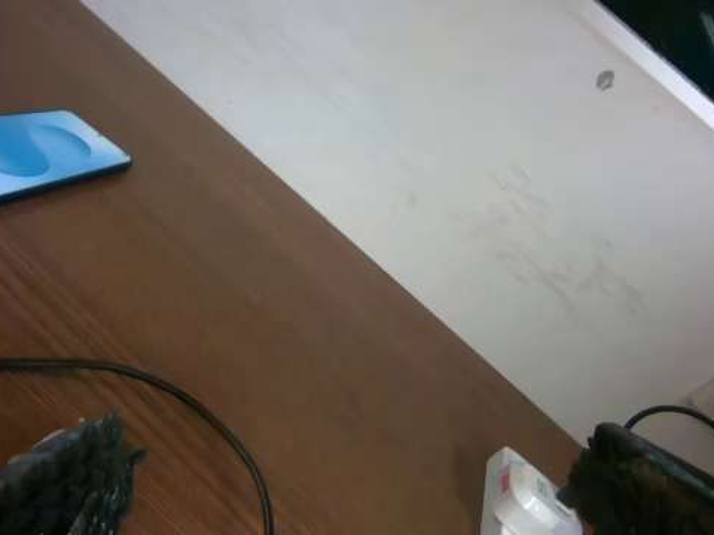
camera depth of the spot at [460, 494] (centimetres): 40.3
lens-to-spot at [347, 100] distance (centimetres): 60.0
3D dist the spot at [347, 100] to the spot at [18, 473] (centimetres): 58.3
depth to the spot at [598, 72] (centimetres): 52.1
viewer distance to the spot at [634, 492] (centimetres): 7.8
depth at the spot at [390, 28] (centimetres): 56.4
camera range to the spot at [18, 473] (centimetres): 6.8
